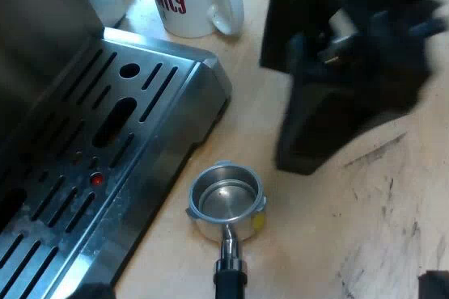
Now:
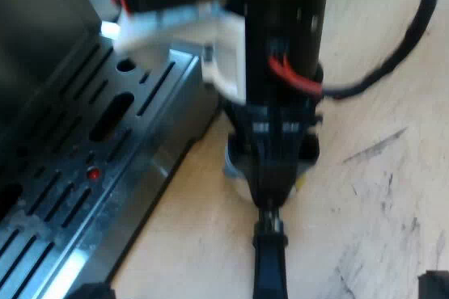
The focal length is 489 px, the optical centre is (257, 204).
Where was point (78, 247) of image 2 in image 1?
[81, 252]
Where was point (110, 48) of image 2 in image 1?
[113, 53]
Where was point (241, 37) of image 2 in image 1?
moved
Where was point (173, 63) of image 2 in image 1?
[175, 68]
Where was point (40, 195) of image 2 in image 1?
[43, 201]
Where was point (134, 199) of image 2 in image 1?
[137, 204]
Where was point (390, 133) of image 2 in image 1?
[390, 138]
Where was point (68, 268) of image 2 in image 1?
[72, 272]
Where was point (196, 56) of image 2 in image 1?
[198, 62]
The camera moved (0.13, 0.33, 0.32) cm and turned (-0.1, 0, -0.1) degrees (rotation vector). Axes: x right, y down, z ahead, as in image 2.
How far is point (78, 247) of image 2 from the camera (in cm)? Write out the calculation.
In image 1: (81, 252)
Lens distortion: small
With the camera's turn undone = (81, 252) rotated by (0.1, 0, 0.1) degrees = (81, 251)
Disparity in y = 251 - 247 = 4 px, too small to triangulate
Depth ≈ 34.5 cm
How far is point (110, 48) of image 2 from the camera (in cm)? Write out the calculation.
In image 1: (113, 53)
Lens distortion: small
With the camera's turn undone = (113, 53) rotated by (0.1, 0, 0.1) degrees = (113, 52)
Disparity in y = 52 - 48 = 4 px, too small to triangulate
Depth ≈ 44.9 cm
